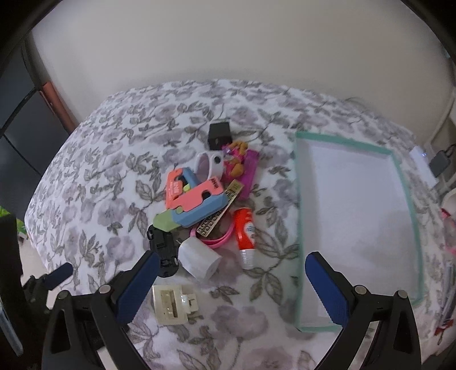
<question>how long is the orange-capped glue bottle near 242,216 actually, not in the image
(Unit: m) Reply in plain English.</question>
<answer>Probably 0.08m.</answer>
<question>What's the actual width across the orange-capped glue bottle near 242,216? (Unit: m) Reply in plain English.</question>
<answer>0.02m</answer>
<question>What's the depth to the orange-capped glue bottle near 242,216? (Unit: m) Reply in plain English.</question>
<answer>Close to 0.22m.</answer>
